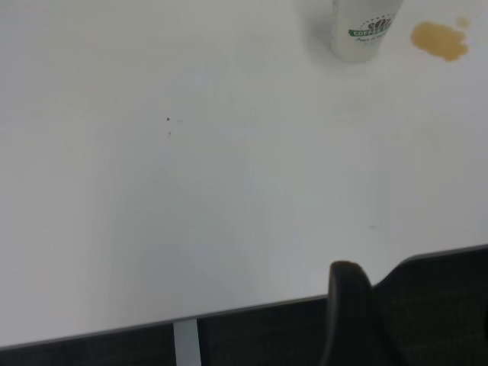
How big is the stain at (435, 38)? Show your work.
Real span ≈ 7.1 cm
Edges: (414, 29), (466, 51)
Span in the image = sqrt((466 - 414)^2 + (51 - 29)^2) = 56 px
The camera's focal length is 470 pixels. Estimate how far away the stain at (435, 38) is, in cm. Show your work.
Distance from the camera = focal length * real span / span in the image = 470 * 7.1 / 56 = 59.6 cm
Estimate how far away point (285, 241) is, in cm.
49.6
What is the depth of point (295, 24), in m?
0.627
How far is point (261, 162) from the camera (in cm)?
53.8
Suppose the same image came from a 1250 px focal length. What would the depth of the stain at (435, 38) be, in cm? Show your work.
Distance from the camera = focal length * real span / span in the image = 1250 * 7.1 / 56 = 158.5 cm
